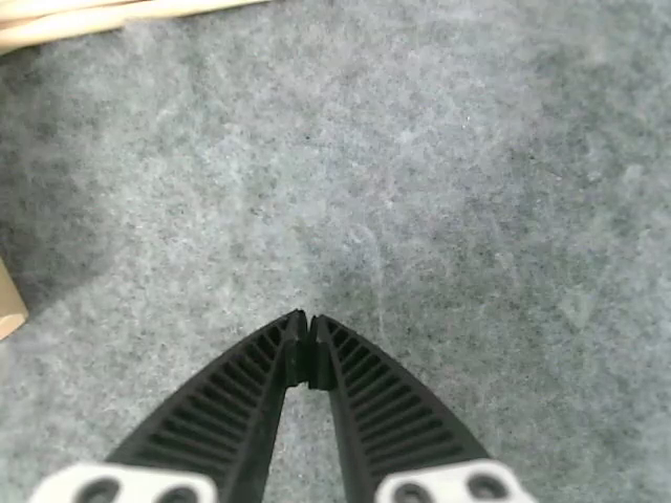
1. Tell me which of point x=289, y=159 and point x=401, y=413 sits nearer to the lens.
Point x=401, y=413
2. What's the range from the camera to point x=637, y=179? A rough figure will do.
Roughly 14 cm
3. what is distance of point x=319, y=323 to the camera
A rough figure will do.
Roughly 12 cm
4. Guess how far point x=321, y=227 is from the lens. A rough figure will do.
Roughly 14 cm
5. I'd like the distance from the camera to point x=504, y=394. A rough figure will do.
Roughly 13 cm
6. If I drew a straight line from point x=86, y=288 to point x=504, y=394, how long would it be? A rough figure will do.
Roughly 13 cm
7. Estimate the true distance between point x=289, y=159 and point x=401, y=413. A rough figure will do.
Roughly 8 cm
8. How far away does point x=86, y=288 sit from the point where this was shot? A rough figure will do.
Roughly 15 cm
